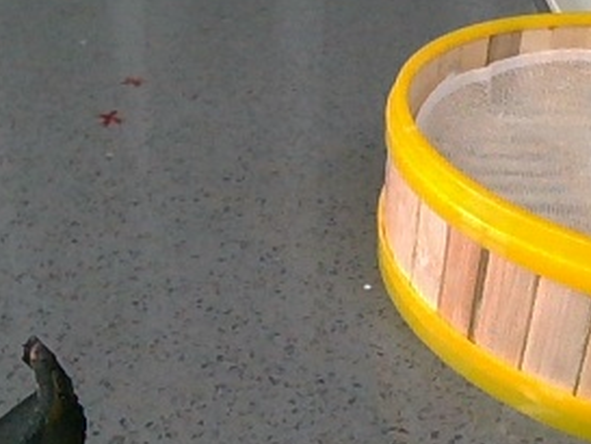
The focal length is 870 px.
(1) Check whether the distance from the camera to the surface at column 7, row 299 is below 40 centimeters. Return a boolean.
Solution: true
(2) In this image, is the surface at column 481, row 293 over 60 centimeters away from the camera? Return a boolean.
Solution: false
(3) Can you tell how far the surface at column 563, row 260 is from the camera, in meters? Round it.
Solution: 0.23 meters
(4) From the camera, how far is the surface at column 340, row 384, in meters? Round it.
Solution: 0.28 meters
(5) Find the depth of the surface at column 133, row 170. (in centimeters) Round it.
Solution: 40 centimeters
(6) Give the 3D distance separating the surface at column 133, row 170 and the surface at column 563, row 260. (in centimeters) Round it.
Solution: 23 centimeters
